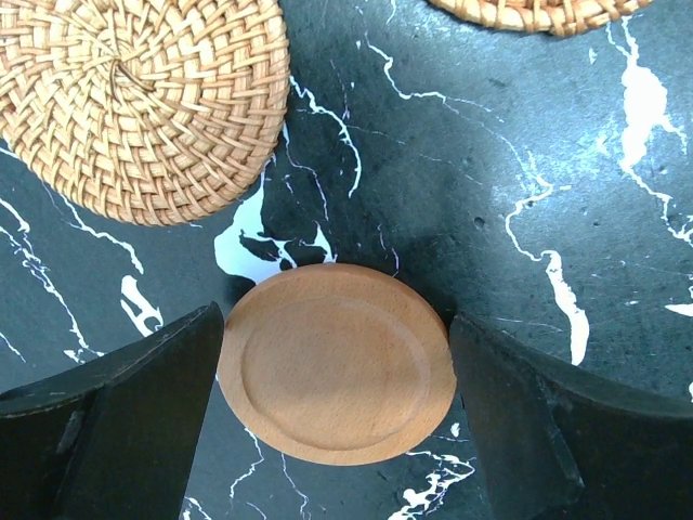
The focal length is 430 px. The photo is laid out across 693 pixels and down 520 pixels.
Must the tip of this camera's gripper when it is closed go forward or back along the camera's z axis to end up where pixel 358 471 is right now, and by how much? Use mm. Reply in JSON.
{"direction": "forward", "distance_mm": 37}

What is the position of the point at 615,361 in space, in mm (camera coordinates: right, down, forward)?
(100, 36, 152)

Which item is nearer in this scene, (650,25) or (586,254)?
(650,25)

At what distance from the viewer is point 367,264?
146 millimetres

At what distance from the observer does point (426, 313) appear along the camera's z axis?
5.48 inches

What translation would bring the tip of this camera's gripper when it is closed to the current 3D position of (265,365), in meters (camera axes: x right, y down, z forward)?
(-0.025, 0.018, 0.005)

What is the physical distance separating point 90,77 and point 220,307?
0.276 feet

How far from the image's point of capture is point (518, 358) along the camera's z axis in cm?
9.5

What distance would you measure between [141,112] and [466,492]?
0.195 meters

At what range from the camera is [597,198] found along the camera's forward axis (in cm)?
13.0

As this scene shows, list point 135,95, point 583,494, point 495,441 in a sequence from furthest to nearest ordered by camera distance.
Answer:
point 135,95
point 495,441
point 583,494

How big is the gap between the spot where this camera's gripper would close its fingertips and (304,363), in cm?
2.0

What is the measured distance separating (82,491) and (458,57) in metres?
0.132

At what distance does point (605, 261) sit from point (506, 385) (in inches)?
2.75

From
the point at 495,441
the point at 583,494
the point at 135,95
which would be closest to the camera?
the point at 583,494

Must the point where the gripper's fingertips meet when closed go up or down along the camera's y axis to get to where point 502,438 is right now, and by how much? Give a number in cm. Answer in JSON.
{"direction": "down", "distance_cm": 2.2}

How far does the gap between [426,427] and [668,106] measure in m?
0.127

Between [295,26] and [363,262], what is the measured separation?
75 millimetres

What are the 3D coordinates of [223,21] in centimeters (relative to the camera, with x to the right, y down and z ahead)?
(-3.1, -6.6, 11.5)

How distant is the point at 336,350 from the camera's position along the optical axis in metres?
0.148

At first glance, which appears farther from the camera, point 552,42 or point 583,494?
point 552,42

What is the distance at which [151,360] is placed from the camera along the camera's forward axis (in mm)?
95

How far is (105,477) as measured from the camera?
0.252 ft

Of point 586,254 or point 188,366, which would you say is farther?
point 586,254

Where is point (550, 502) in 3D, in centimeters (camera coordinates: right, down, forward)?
(3.9, 4.4, 7.7)

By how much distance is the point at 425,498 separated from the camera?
0.621 feet

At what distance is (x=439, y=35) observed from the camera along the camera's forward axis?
11.6 cm
